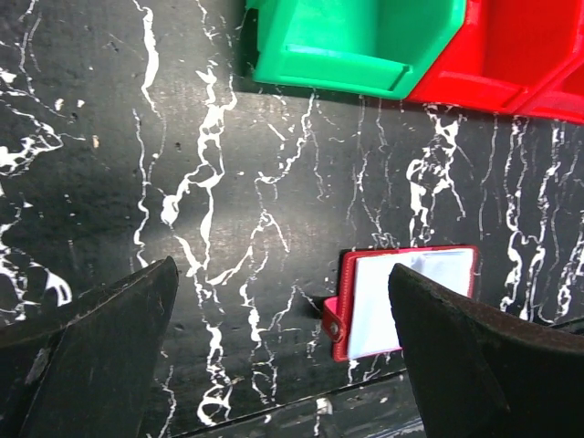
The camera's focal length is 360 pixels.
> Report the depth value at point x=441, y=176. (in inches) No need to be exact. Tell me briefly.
The z-distance from the camera to point x=441, y=176 is 13 in.
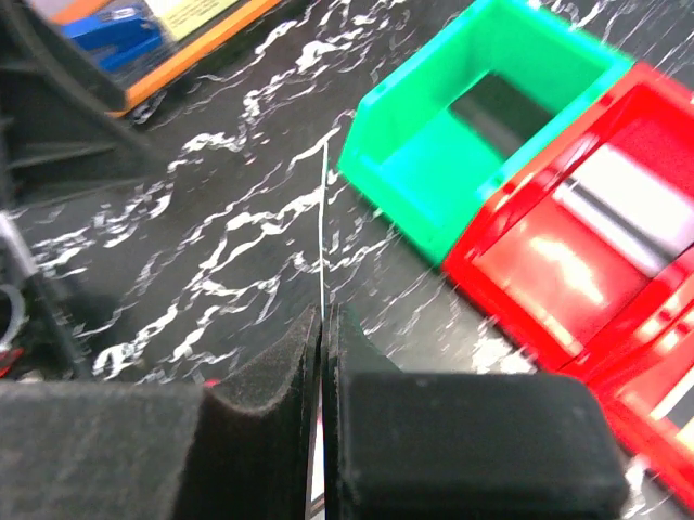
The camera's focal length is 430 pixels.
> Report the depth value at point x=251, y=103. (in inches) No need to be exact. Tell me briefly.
The z-distance from the camera to point x=251, y=103 is 17 in.
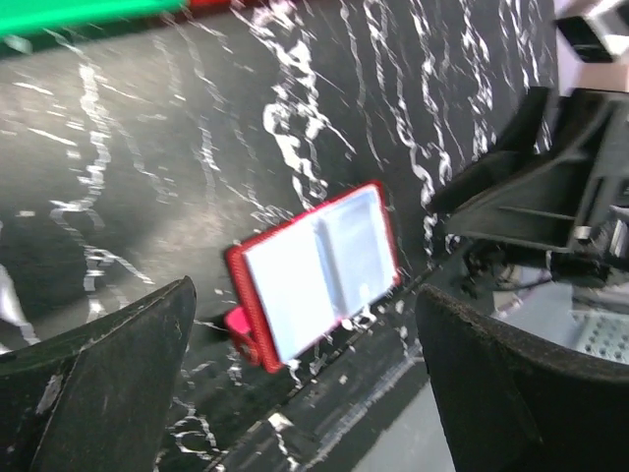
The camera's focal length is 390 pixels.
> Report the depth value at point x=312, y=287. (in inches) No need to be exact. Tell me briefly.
The z-distance from the camera to point x=312, y=287 is 12 in.
